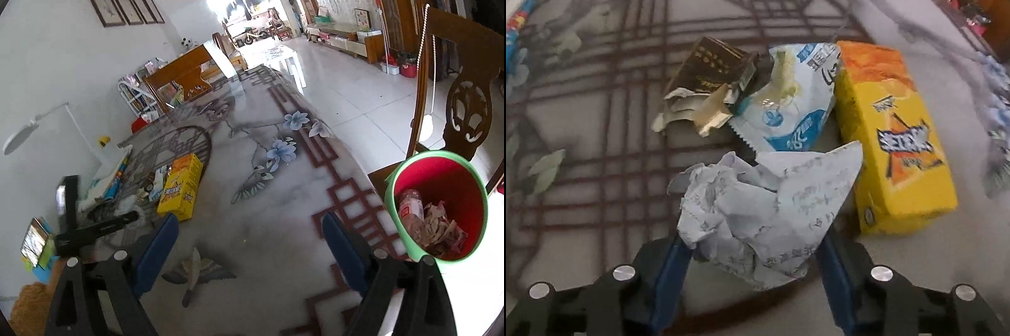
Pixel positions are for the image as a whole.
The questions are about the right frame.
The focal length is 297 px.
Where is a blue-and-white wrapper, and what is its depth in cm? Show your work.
Pixel: (792, 105)
Opposite edges: (766, 82), (828, 115)
Size in pixels = √((828 − 766)² + (115 − 82)²) = 70 px
Real size ≈ 4.3 cm
Depth = focal length × real size / size in pixels = 297 × 4.3 / 70 = 18.2 cm
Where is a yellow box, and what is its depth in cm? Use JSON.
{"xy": [893, 138], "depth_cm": 16.1}
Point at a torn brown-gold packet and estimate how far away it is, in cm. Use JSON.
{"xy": [705, 80], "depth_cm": 19.4}
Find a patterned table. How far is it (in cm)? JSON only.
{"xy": [609, 119], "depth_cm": 19.4}
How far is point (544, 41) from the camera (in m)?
0.237
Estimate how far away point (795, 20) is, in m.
0.272
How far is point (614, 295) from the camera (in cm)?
6.5
